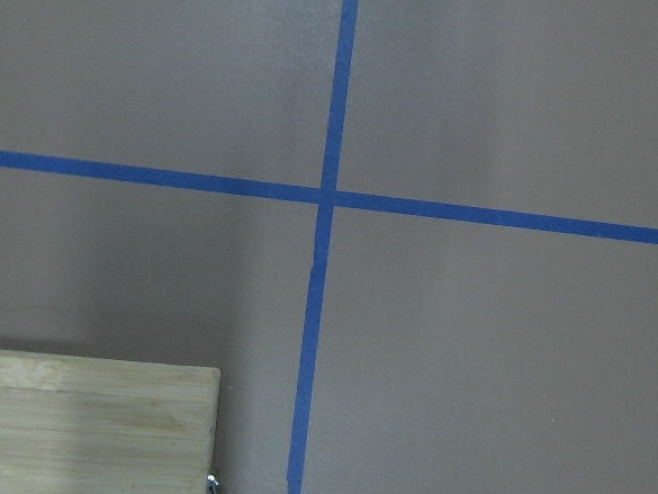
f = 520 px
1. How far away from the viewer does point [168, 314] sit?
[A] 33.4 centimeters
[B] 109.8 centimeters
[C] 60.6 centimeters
[A]
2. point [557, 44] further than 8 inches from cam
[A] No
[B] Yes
[B]
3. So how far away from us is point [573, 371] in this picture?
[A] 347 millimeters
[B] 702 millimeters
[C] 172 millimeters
[A]
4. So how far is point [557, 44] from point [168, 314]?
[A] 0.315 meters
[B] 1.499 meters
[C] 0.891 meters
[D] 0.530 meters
[A]
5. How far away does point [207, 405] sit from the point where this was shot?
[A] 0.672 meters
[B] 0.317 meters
[B]
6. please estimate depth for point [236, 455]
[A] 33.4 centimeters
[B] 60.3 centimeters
[A]
